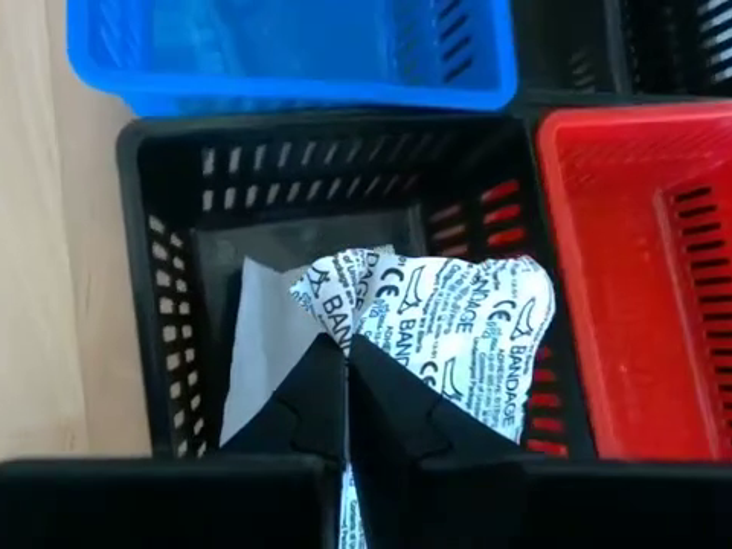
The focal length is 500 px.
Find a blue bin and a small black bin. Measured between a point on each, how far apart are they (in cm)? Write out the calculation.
Blue bin: at (189, 55), depth ≈ 17.3 cm
Small black bin: at (278, 189), depth ≈ 15.5 cm
Offset across the image ≈ 5.9 cm
Depth offset = 17.3 − 15.5 = 1.8 cm
Straight-line distance = √(offset across the image² + depth offset²) = √(5.9² + 1.8²) = 6.2 cm
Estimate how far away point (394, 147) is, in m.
0.141
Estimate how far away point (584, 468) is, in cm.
3.6
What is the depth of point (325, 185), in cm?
15.8
